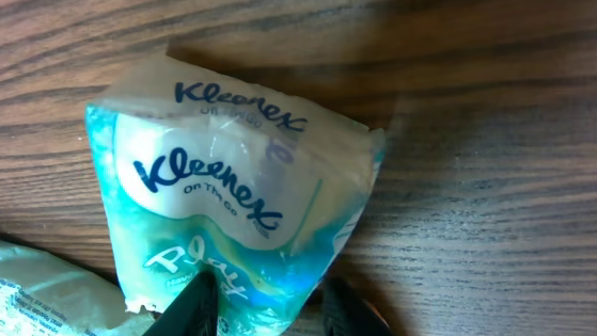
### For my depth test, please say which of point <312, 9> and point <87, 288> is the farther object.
Point <87, 288>.

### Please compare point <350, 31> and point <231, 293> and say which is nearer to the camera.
Point <350, 31>.

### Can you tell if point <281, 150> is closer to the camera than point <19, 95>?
Yes.

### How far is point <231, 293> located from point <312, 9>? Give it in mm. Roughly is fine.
69 millimeters.

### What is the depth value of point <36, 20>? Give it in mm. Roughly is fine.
79 millimeters.

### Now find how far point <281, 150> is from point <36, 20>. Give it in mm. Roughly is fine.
69 millimeters.

